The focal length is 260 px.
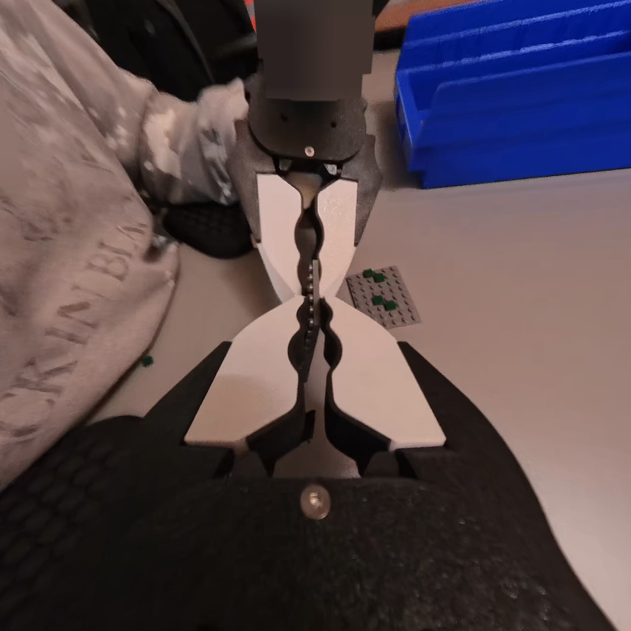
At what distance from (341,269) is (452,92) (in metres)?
0.186

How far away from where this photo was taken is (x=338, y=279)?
0.174m

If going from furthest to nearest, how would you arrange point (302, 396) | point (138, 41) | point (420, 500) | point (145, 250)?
1. point (138, 41)
2. point (145, 250)
3. point (302, 396)
4. point (420, 500)

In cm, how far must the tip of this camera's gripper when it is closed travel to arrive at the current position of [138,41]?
99.7

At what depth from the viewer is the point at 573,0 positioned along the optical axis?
0.302 metres

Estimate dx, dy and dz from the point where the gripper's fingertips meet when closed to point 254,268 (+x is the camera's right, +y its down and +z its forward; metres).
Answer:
(-0.066, -0.042, 0.142)

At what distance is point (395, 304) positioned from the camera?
23.3 cm

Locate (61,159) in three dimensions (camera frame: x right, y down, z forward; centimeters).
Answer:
(-19.4, -11.9, 20.2)

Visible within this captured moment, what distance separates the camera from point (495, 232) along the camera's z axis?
257 mm

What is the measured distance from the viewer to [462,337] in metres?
0.208

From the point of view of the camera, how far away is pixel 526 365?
189mm

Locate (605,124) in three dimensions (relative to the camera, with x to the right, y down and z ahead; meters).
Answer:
(0.258, -0.170, 0.236)

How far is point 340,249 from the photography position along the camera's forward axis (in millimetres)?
171

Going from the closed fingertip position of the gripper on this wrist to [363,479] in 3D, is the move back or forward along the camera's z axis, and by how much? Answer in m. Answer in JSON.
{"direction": "back", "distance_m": 0.091}

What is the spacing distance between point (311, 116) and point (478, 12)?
1.148ft

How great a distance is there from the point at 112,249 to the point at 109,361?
9.7cm

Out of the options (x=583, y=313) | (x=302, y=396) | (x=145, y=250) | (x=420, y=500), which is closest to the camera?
(x=420, y=500)

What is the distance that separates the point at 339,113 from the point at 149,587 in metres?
0.208

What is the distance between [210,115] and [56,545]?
1.138ft

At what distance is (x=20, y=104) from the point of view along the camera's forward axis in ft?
0.605

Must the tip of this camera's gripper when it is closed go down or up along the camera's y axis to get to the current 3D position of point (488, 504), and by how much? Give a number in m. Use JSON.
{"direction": "down", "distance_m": 0.046}

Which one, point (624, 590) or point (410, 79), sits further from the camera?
point (410, 79)

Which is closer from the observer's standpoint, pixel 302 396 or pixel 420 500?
pixel 420 500

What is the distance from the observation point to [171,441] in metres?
0.064

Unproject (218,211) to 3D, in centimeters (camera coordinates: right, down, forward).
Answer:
(-11.7, -12.6, 31.9)

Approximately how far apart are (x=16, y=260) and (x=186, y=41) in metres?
0.893

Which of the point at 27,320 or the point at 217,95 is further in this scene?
the point at 217,95
